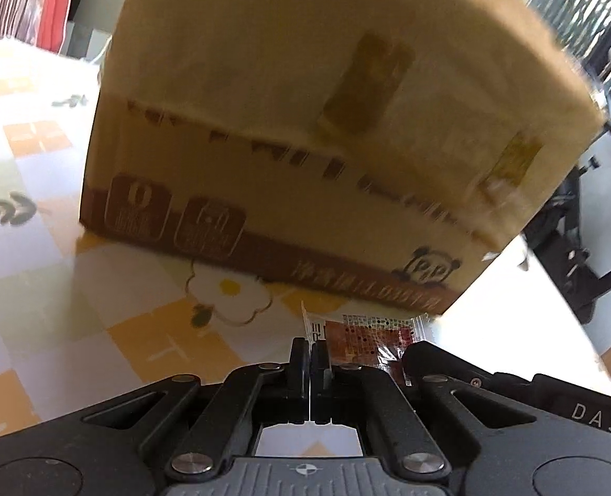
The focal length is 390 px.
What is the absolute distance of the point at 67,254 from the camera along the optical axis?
0.660 feet

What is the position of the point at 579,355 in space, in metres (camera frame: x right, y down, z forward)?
(0.363, 0.142, 0.412)

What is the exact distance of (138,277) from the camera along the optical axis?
216 mm

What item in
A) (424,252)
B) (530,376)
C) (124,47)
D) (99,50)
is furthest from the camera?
(99,50)

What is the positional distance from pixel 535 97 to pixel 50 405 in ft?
0.98

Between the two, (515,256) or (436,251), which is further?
(515,256)

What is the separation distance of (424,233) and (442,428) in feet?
0.61

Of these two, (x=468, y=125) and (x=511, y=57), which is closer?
(x=511, y=57)

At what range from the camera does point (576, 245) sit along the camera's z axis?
114.4 cm

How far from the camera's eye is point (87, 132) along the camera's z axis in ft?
0.96

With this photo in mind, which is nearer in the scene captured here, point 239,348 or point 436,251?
point 239,348

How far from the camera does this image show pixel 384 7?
0.491ft

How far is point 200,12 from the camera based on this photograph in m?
0.14

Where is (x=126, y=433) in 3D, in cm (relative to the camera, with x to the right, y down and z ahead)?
(-3.5, 3.7, 6.5)

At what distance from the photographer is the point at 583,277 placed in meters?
1.20

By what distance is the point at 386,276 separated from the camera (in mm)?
274

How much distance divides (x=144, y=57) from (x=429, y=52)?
13.4cm

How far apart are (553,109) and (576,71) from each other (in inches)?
1.22

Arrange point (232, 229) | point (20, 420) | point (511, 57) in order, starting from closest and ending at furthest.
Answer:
point (20, 420)
point (511, 57)
point (232, 229)

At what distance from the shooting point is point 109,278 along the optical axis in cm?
20.5

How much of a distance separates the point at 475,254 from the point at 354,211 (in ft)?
0.36

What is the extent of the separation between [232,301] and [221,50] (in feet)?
0.48

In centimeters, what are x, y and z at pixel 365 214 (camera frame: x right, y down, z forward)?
(3.6, -2.0, 23.4)
